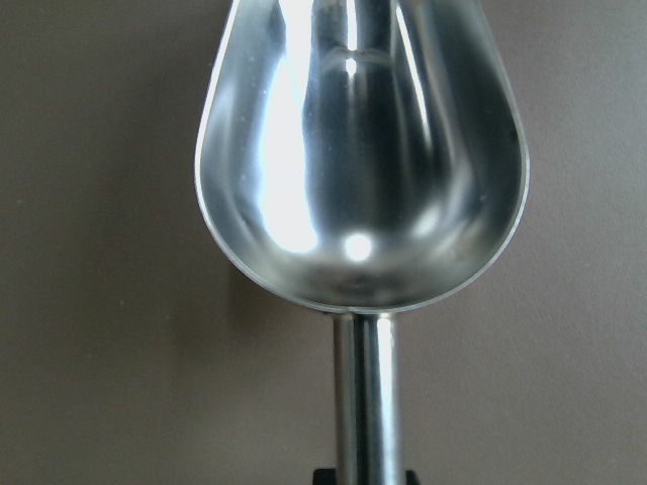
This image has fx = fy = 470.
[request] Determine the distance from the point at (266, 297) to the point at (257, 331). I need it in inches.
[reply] 0.5 in.
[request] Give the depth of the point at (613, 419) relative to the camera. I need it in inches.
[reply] 7.0 in.
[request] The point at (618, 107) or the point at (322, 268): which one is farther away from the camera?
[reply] The point at (618, 107).
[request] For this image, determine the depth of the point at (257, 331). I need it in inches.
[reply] 7.2 in.
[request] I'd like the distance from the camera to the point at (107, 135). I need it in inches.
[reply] 7.5 in.
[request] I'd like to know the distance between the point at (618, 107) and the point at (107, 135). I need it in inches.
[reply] 8.2 in.
